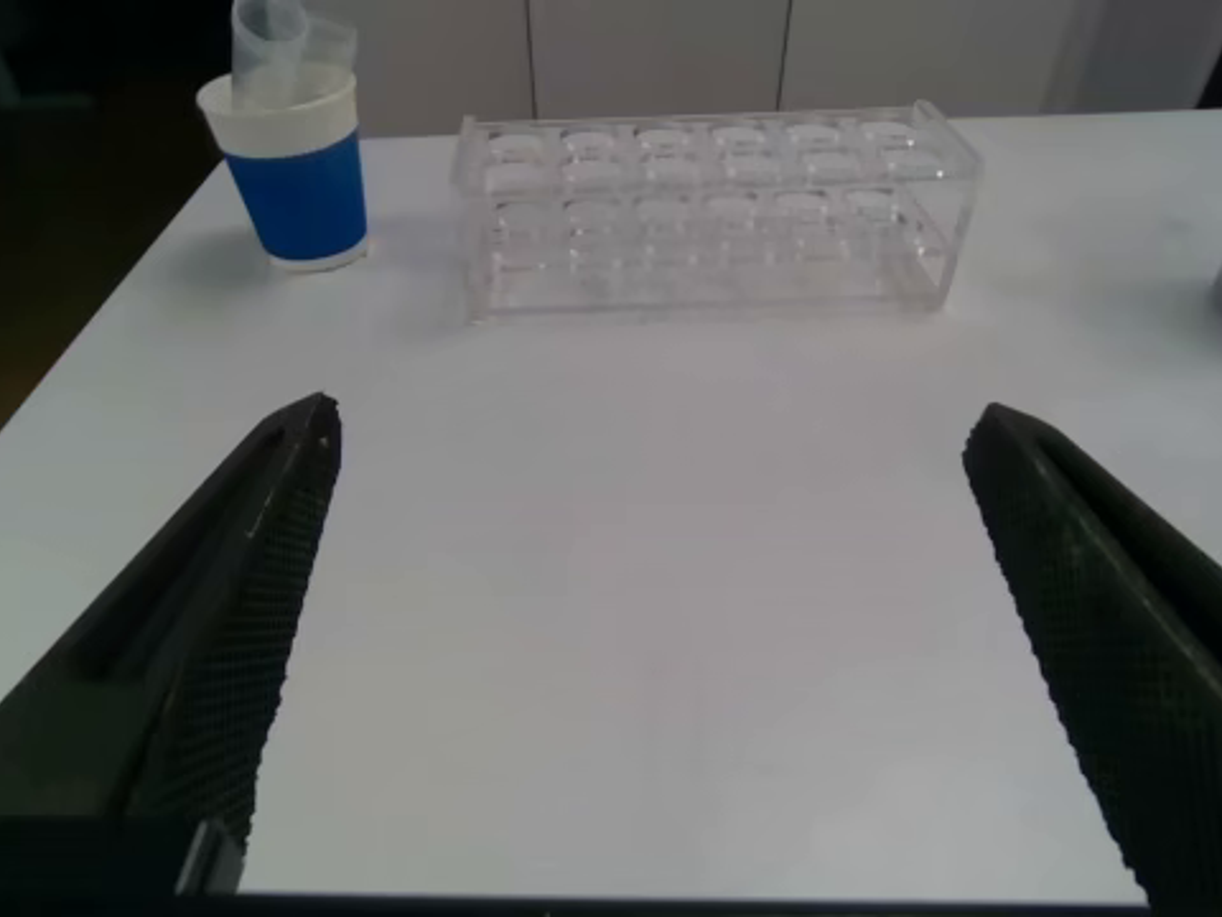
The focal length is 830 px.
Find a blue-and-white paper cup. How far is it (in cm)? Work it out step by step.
Position in the image: (288, 149)
Opposite edges: (233, 176), (360, 166)
Span in the image = sqrt((360 - 233)^2 + (176 - 166)^2) = 127 px
Actual span ≈ 6.3 cm
Distance from the camera = focal length * actual span / span in the image = 830 * 6.3 / 127 = 41.2 cm
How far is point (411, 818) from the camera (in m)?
0.23
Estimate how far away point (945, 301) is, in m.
0.41
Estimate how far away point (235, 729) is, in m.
0.08
